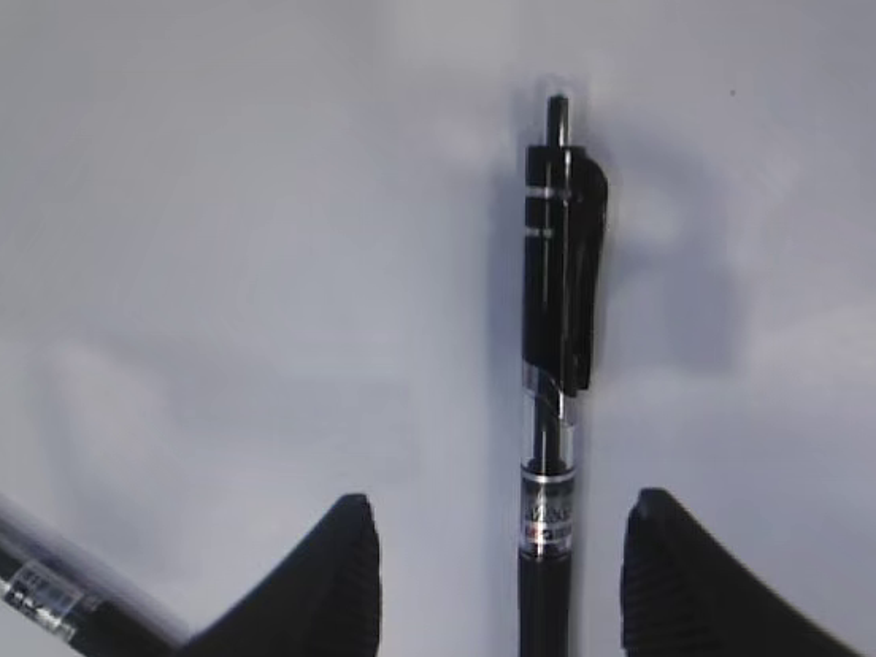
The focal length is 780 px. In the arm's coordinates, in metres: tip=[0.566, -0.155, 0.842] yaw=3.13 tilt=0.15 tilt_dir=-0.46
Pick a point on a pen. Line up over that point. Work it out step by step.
Pen: pixel (35, 583)
Going straight down, the gripper lands at: (519, 404)
Offset right in the picture: about -0.113 m
Offset up in the picture: about -0.050 m
Picture right, in the arm's axes = (cos(yaw), sin(yaw)) = (cos(3.13), sin(3.13)) = (-1.000, 0.012)
Picture up, in the arm's axes = (-sin(yaw), cos(yaw)) = (-0.012, -1.000)
Move = offset right * picture right + offset up * picture up = -0.113 * (-1.000, 0.012) + (-0.050) * (-0.012, -1.000) = (0.114, 0.049) m
Target = tip + move = (0.566, -0.155) + (0.114, 0.049) = (0.680, -0.106) m
Length of the move = sqrt(0.114^2 + 0.049^2) = 0.124 m
Lined up already (within 0.02 m)? 0.124 >= 0.02, so no
